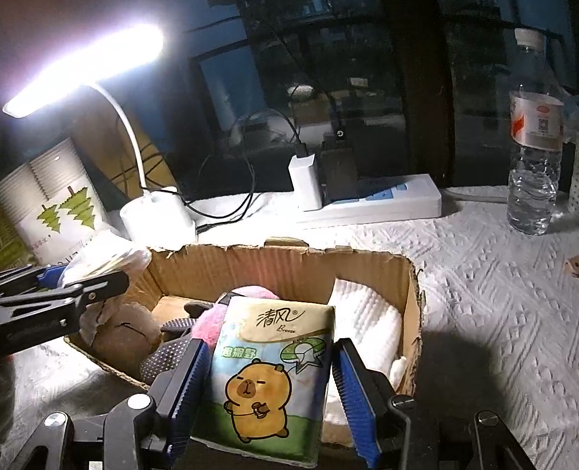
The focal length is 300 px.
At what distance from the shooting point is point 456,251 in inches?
10.80

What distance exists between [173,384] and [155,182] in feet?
1.597

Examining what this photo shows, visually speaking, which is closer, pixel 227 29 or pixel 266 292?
pixel 266 292

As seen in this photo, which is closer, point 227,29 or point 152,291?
point 152,291

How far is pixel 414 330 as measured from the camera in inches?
5.77

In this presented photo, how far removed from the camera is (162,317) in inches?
10.98

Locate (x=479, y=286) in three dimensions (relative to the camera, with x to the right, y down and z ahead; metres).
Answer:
(0.174, 0.041, 0.229)

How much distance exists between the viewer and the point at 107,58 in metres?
0.191

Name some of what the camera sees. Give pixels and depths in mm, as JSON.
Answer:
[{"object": "tissue pack", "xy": [270, 376], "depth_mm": 97}]

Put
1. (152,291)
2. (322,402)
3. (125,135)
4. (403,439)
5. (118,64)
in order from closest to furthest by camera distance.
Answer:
1. (403,439)
2. (322,402)
3. (118,64)
4. (152,291)
5. (125,135)

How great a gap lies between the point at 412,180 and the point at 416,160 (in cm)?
8.7

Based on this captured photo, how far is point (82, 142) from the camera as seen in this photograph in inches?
16.91

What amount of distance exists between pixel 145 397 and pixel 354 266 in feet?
0.542

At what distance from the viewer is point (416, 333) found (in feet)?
0.457

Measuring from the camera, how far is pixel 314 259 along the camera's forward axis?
0.721 ft

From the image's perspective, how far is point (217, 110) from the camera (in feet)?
1.485

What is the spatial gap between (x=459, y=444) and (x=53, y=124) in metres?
0.541

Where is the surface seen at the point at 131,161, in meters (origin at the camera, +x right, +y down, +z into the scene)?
(-0.279, -0.138, 0.471)
